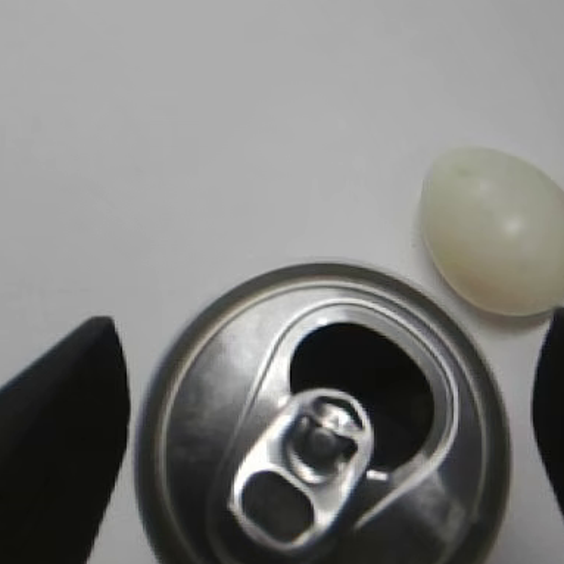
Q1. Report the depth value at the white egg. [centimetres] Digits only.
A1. 21.1

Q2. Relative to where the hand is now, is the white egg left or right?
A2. right

